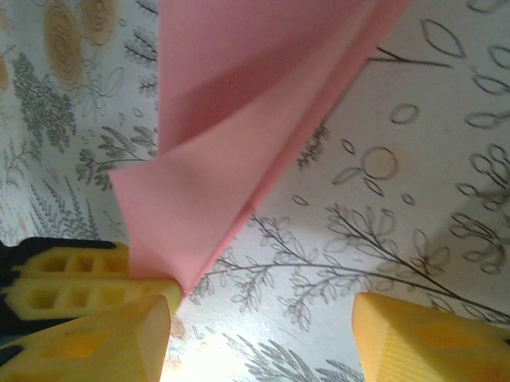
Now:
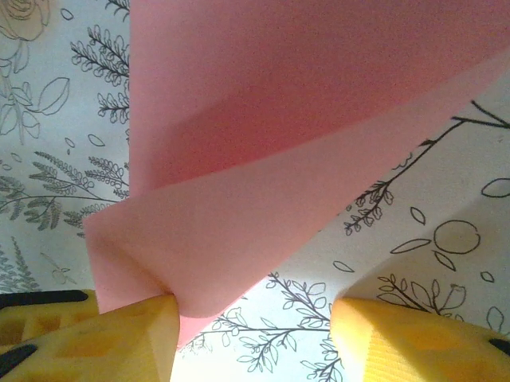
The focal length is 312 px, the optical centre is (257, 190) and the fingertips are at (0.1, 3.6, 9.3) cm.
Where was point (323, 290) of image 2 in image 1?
[288, 224]
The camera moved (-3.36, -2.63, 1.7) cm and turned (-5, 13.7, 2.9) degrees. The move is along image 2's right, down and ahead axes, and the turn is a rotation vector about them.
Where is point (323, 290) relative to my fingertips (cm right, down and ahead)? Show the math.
In image 1: (288, 224)
Lens distortion: small
With the camera's turn undone = (288, 224) rotated by (5, -13.7, -2.9) degrees = (214, 197)
Parallax in x = 214 - 323 = -109 px
Pixels from centre = 214 - 257 = -43 px
Depth = (focal length · move right - pixels from centre · move ahead) / parallax = (312 · (-3.36) - (-43) · 1.7) / (-109) = (-1048.32 - (-73.1)) / (-109) = -975.22 / (-109) = 8.9 cm
Right of the camera = (x - centre x) · depth / focal length = (323 - 257) · 8.9 / 312 = 1.9 cm
Down from the camera = (y - centre y) · depth / focal length = (290 - 190) · 8.9 / 312 = 2.9 cm
Offset = (right, down, depth) - fingertips = (1.9, 2.9, 8.9) - (0.1, 3.6, 9.3) = (1.8, -0.7, -0.4) cm
If I closed now, would that point be between the fingertips? yes
